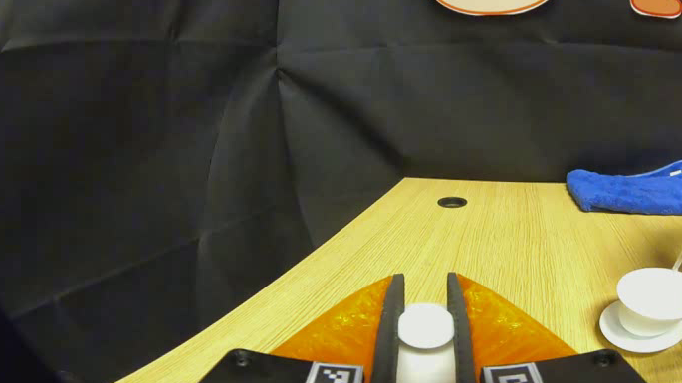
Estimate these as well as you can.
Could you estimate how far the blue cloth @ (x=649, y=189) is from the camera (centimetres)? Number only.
37.8

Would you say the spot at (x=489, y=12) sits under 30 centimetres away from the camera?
no

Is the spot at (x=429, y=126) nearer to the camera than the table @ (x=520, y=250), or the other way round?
table @ (x=520, y=250)

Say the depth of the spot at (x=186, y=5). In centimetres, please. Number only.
41.8

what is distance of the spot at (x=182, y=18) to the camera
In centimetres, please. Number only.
42.2

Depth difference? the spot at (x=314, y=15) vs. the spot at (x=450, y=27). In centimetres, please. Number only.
9.2

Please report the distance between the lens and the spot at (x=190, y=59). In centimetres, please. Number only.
46.5

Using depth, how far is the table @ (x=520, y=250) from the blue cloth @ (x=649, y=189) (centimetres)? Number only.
32.5

